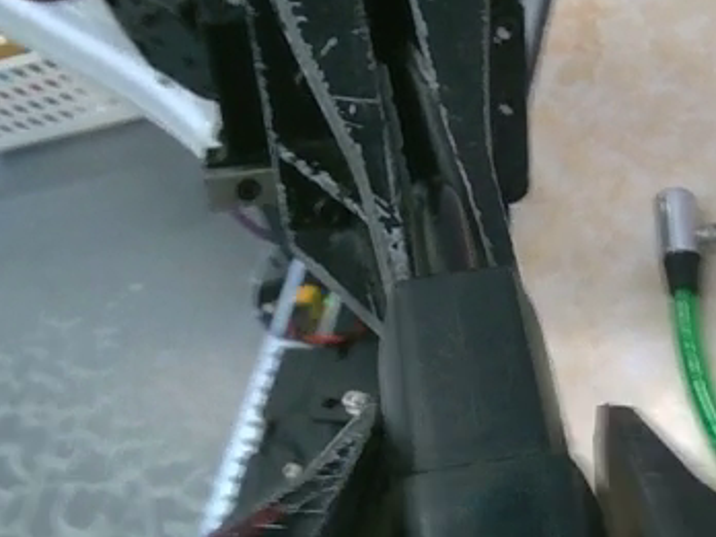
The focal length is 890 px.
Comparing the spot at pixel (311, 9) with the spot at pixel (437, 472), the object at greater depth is the spot at pixel (311, 9).
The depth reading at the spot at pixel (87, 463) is 566mm.
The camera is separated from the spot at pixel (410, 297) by 129mm.
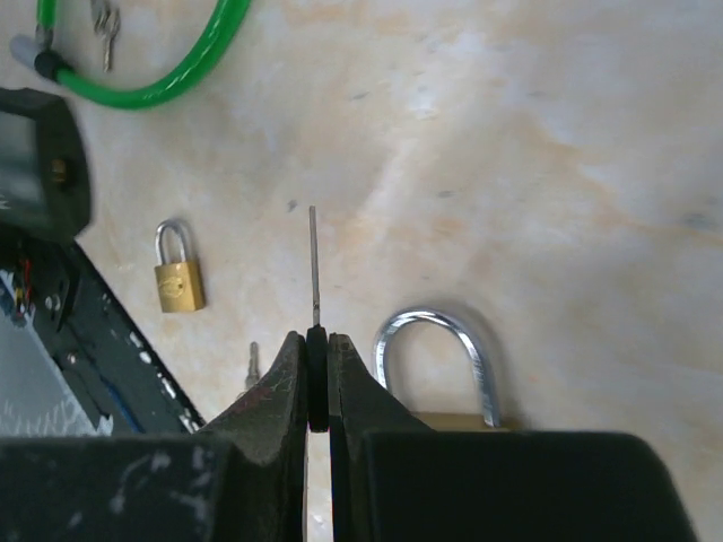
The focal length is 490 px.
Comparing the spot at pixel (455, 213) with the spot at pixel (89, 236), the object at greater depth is the spot at pixel (89, 236).
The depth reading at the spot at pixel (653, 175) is 162mm.
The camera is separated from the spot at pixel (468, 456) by 33mm.
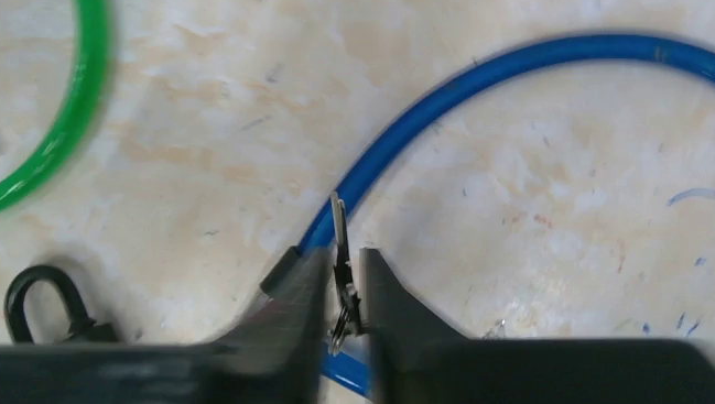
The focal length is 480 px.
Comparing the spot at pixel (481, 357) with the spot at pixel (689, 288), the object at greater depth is the spot at pixel (689, 288).
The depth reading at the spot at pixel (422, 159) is 211mm.
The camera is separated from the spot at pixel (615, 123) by 197mm.
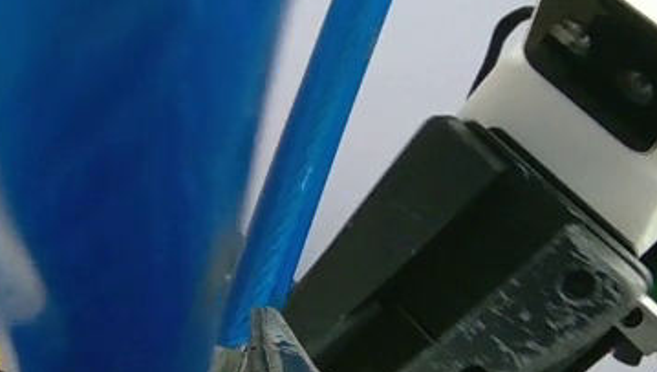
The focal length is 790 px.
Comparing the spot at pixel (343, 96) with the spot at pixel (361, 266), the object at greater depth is the spot at pixel (361, 266).
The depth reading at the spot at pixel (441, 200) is 211mm.
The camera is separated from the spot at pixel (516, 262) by 207mm.
